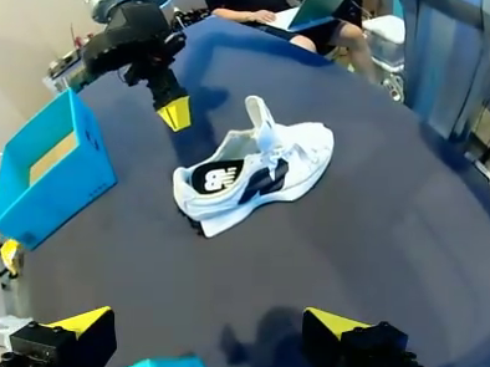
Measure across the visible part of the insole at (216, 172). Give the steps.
True size ≈ 4.8 cm
Opposite edges: (214, 161), (220, 191)
Size in the image = sqrt((220 - 214)^2 + (191 - 161)^2) = 31 px
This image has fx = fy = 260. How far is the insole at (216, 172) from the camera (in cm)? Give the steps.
Depth = focal length * true size / size in the image = 260 * 4.8 / 31 = 40.3 cm
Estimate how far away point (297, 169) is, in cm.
39.3
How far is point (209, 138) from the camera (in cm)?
55.0
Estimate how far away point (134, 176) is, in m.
0.56
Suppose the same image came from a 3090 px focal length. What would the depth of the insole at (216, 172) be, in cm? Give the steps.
Depth = focal length * true size / size in the image = 3090 * 4.8 / 31 = 478.5 cm
